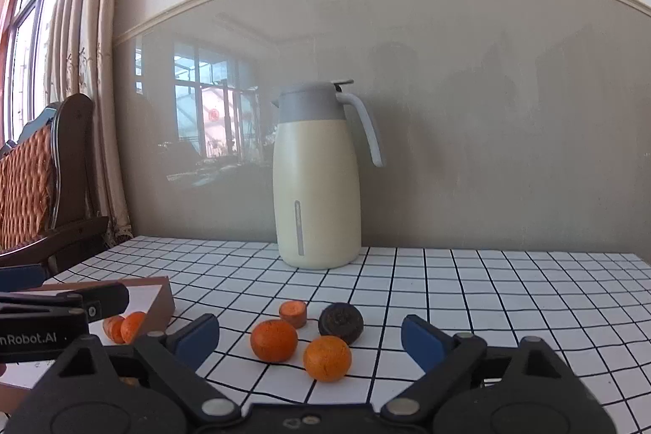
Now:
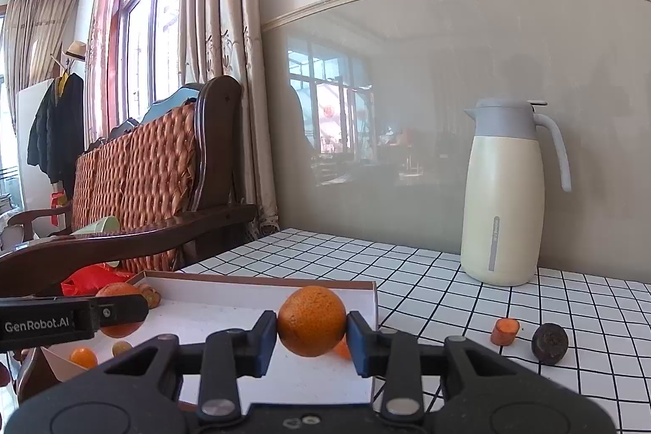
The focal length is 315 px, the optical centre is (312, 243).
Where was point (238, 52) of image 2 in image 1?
[91, 69]
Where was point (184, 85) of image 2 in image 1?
[48, 104]
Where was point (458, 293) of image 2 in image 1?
[268, 280]
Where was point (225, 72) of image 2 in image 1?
[80, 89]
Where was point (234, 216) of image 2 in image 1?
[86, 229]
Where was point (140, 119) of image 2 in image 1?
[16, 141]
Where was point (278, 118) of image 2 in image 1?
[125, 130]
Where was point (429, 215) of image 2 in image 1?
[257, 208]
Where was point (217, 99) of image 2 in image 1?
[69, 118]
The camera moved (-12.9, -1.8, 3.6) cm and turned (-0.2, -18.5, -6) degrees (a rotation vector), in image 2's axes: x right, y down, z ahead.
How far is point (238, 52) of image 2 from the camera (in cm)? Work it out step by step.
Match in image 1: (91, 69)
Lens distortion: too large to triangulate
Estimated depth ≈ 68.4 cm
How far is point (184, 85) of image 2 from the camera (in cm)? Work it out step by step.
Match in image 1: (48, 104)
Lens distortion: too large to triangulate
Estimated depth ≈ 81.6 cm
